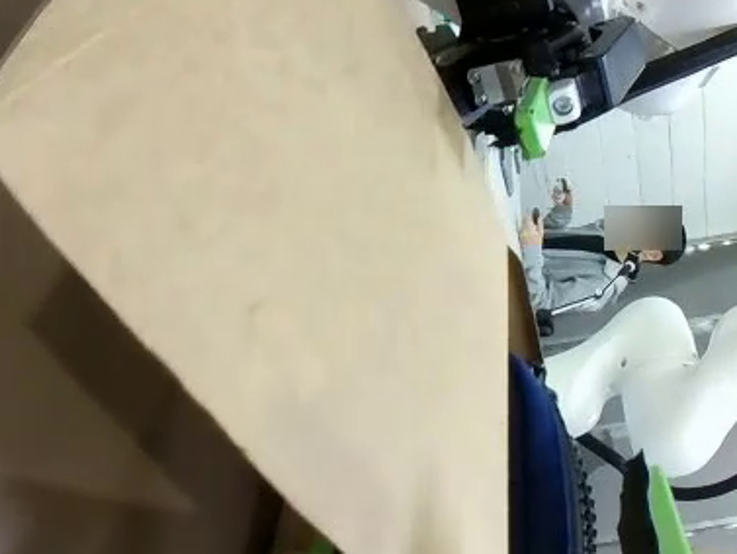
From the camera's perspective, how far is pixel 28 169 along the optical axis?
0.078 meters

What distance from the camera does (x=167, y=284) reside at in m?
0.097

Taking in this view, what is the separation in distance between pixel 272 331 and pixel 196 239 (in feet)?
0.072

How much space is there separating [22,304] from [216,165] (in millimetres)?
67

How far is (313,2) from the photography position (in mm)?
189

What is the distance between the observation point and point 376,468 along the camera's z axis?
0.452ft

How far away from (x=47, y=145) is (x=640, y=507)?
0.124m

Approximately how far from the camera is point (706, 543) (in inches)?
101.23

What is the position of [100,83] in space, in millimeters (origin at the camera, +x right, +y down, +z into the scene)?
(-39, -27, 94)

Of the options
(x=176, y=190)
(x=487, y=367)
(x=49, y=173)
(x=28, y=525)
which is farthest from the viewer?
(x=487, y=367)

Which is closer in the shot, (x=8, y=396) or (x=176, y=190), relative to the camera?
(x=176, y=190)

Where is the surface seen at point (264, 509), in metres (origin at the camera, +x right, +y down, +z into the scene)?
(-0.039, 0.083, 0.244)

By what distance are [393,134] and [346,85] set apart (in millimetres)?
31

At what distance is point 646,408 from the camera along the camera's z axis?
31.08 inches

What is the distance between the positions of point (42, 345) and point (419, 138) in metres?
0.148

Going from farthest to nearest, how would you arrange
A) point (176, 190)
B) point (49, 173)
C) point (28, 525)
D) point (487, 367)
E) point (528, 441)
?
point (528, 441)
point (487, 367)
point (28, 525)
point (176, 190)
point (49, 173)

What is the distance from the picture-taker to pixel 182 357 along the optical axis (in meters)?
0.096

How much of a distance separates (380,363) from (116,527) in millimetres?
82

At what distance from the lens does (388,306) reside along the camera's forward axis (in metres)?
0.172

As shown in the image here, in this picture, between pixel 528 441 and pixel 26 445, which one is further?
pixel 528 441

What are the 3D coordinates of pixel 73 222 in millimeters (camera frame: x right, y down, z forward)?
(-37, -7, 83)

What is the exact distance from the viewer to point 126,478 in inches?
6.91

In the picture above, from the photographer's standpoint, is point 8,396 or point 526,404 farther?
point 526,404
